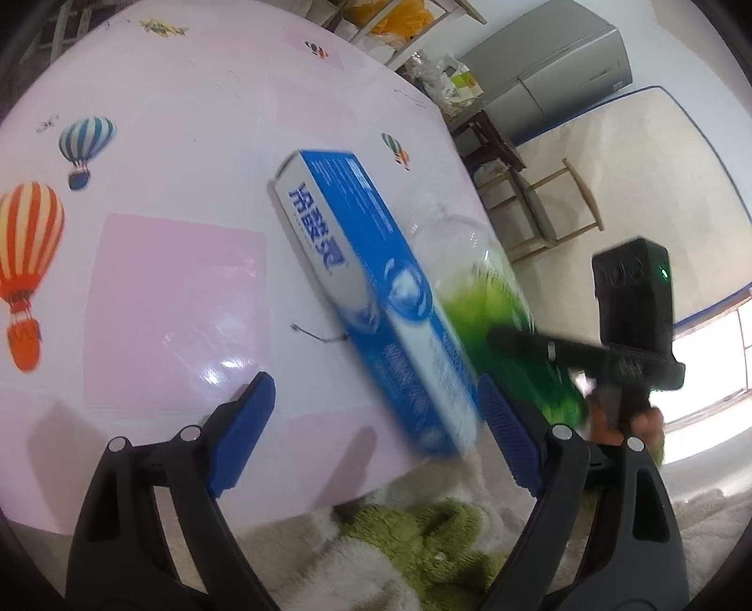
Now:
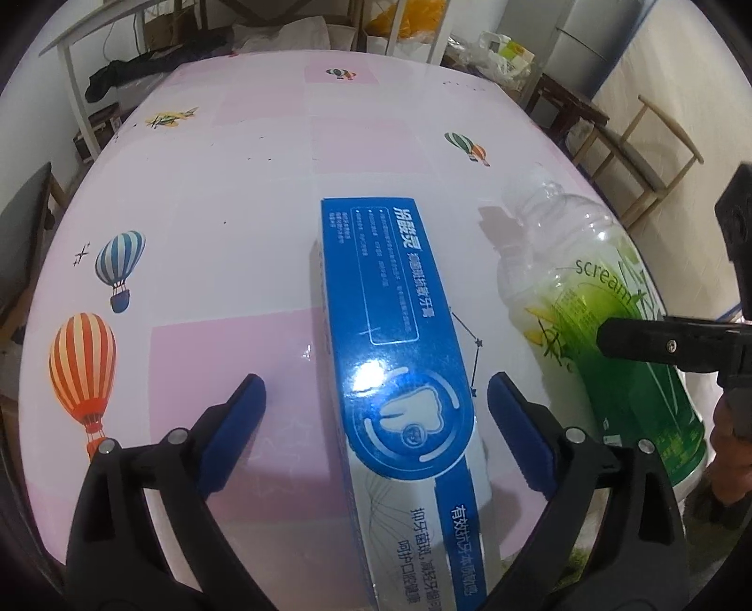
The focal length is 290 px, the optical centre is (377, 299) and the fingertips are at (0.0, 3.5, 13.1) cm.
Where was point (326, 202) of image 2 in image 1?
[304, 152]
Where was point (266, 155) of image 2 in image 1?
[237, 93]
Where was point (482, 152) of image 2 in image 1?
[406, 157]
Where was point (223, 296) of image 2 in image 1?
[181, 201]
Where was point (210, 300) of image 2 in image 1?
[169, 201]
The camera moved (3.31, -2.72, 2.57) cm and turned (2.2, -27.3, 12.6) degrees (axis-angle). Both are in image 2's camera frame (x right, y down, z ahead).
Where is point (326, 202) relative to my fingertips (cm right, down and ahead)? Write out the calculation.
In image 1: (304, 152)
Lens distortion: too large to triangulate
Depth ~ 12.5 cm
Right of the camera ~ -2.3 cm
Down from the camera ~ -4.4 cm
From the fingertips = (right, down, depth) - fingertips = (-2.3, -4.4, 12.5) - (0.0, 3.5, 13.1) = (-2.3, -7.9, -0.6) cm
Between the fingers? no
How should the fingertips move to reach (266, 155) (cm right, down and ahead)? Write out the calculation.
In image 1: (237, 93)
Lens distortion: too large to triangulate
Depth ~ 18.6 cm
Right of the camera ~ -8.3 cm
Down from the camera ~ -10.8 cm
From the fingertips = (right, down, depth) - fingertips = (-8.3, -10.8, 18.6) - (0.0, 3.5, 13.1) = (-8.3, -14.3, 5.5) cm
Between the fingers? no
